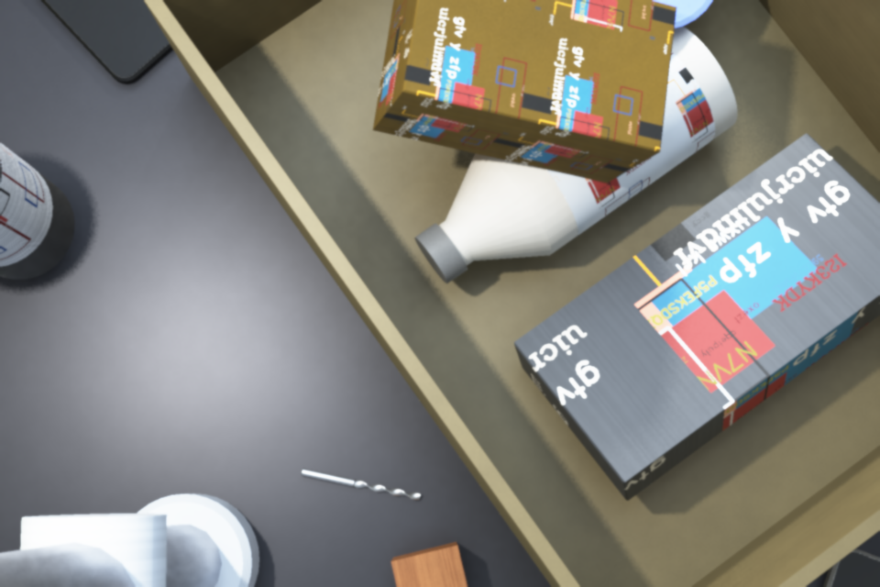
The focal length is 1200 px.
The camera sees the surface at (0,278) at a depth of 26.4 inches.
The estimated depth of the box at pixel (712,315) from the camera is 24.2 inches.
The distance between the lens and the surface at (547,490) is 25.7 inches.
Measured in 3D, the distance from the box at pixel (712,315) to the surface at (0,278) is 15.3 inches.
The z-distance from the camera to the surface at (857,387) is 26.0 inches.
